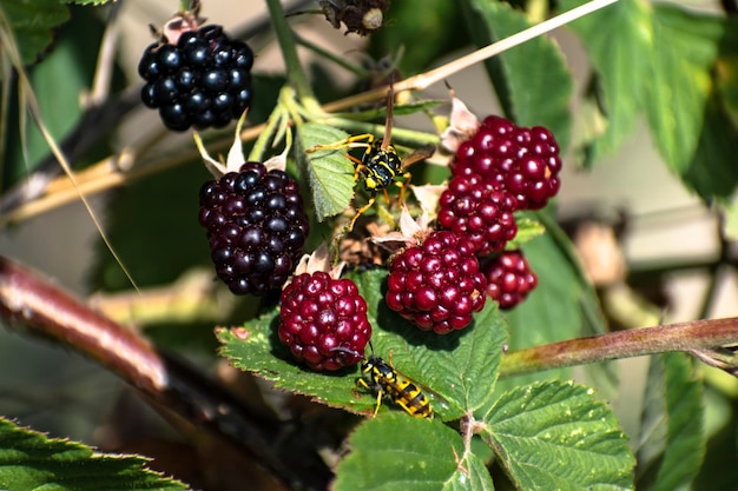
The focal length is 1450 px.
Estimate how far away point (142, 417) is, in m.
0.344
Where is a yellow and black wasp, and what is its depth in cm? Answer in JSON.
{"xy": [379, 161], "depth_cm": 22.7}
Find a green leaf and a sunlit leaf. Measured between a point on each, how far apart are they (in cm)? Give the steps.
Green leaf: at (391, 336), depth ≈ 23.5 cm
Sunlit leaf: at (328, 170), depth ≈ 22.4 cm
Offset in the image plane ≈ 2.8 cm
Depth offset = 23.5 - 22.4 = 1.1 cm
Distance = √(offset in the image plane² + depth offset²) = √(2.8² + 1.1²) = 3.0 cm
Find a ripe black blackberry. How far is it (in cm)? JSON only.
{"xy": [254, 227], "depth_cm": 22.2}
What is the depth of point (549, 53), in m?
0.296
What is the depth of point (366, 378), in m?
0.225
